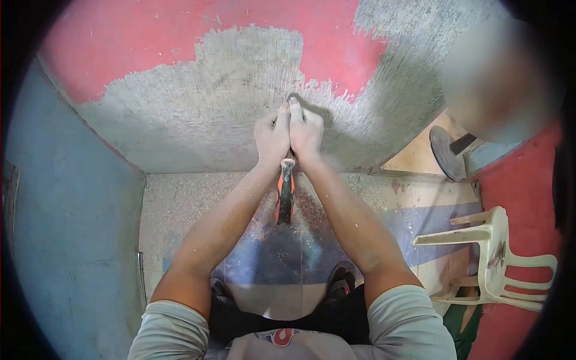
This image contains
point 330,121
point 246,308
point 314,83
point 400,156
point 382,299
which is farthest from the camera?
point 400,156

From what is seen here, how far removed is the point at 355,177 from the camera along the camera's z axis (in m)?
0.792

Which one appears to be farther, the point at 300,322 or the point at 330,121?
the point at 300,322

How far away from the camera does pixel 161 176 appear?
72.3cm

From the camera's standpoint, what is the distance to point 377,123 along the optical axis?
0.445 meters

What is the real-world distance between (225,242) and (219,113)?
0.301 meters

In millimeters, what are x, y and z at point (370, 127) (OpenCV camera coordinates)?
(237, -169, 462)

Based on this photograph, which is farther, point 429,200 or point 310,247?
point 429,200

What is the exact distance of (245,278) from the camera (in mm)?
641

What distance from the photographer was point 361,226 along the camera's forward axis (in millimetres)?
290

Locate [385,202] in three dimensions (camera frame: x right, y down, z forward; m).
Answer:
(0.464, 0.071, 0.776)

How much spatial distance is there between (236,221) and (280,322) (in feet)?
1.887

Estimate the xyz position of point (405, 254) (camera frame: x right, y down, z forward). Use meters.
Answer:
(0.569, 0.319, 0.702)

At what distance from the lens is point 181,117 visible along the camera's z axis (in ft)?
1.284

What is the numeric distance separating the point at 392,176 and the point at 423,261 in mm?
475

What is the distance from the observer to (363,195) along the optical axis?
78.2 cm

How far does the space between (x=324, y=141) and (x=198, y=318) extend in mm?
544

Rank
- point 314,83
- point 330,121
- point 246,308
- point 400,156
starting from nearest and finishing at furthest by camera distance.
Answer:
1. point 314,83
2. point 330,121
3. point 246,308
4. point 400,156

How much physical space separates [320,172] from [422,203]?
2.657ft

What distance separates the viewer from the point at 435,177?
2.616 ft

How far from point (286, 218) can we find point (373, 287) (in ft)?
0.646

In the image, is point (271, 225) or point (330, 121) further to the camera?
point (271, 225)

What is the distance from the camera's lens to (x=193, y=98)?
1.111ft
